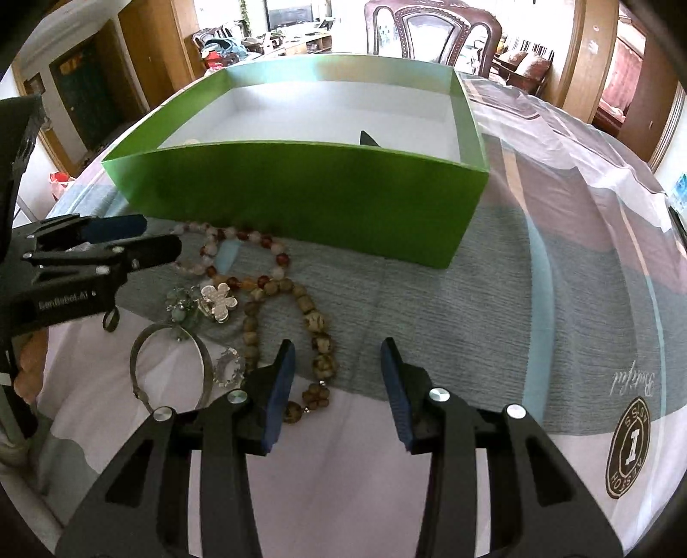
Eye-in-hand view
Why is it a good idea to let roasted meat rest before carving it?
Resting helps the meat hold on to its juices when it is cut.
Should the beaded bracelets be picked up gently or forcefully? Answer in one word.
Gently
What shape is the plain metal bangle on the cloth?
It is round, like a ring.
i need the depth for the silver flower brooch located at (217,300)
(in m) A rough figure will do. Leave out the unit.
0.13
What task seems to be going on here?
Someone seems to be using grippers to sort jewellery beside an open box.
What's the depth to the green box located at (300,193)? (in m) A rough figure will do. Leave out the unit.
0.13
